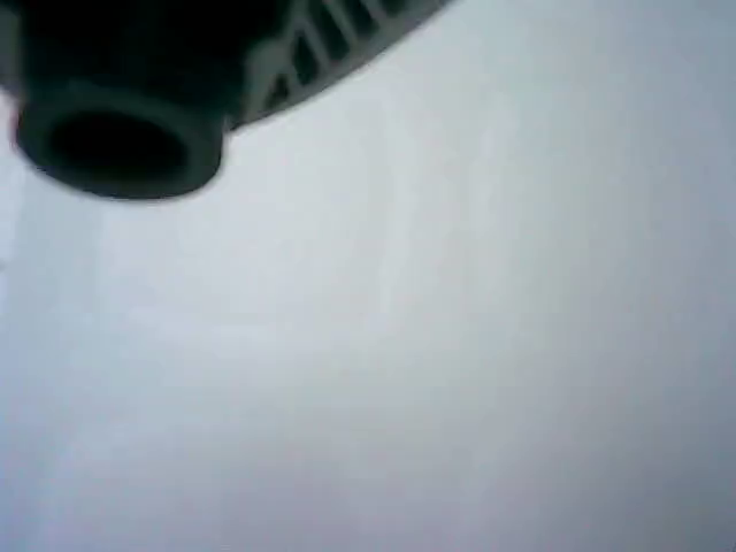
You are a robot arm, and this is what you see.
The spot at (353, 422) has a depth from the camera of 23.2 centimetres.
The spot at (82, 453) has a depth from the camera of 23.4 centimetres.
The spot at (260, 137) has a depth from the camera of 21.1 centimetres.
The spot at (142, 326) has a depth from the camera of 22.4 centimetres.
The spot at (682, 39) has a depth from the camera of 20.4 centimetres.
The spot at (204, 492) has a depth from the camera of 23.7 centimetres.
